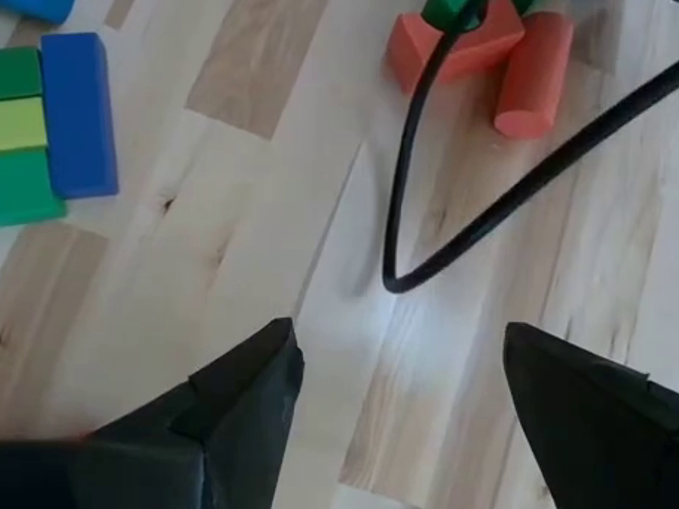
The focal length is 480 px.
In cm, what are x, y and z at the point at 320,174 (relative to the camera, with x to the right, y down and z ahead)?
(-1.0, -4.1, 24.7)

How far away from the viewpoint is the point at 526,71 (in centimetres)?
24.3

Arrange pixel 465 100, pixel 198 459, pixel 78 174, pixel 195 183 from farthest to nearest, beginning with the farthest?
pixel 465 100 > pixel 195 183 > pixel 78 174 > pixel 198 459

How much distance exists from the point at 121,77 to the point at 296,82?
0.283 ft

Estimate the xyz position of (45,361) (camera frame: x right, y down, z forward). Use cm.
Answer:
(-13.1, 4.8, 21.8)

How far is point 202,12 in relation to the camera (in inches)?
9.98

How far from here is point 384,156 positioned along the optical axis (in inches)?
9.96

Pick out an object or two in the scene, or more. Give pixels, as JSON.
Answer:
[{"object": "black cable", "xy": [401, 165]}]

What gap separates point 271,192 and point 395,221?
0.064 meters

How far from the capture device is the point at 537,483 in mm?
235

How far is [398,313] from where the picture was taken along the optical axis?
0.240 meters

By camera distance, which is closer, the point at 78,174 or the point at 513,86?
the point at 78,174

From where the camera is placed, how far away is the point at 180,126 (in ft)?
0.796

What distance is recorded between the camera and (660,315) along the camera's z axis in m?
0.257

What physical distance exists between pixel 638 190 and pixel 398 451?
198mm

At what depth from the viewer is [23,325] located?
219mm

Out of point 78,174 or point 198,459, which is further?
point 78,174

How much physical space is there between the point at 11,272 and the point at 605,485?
0.802 feet
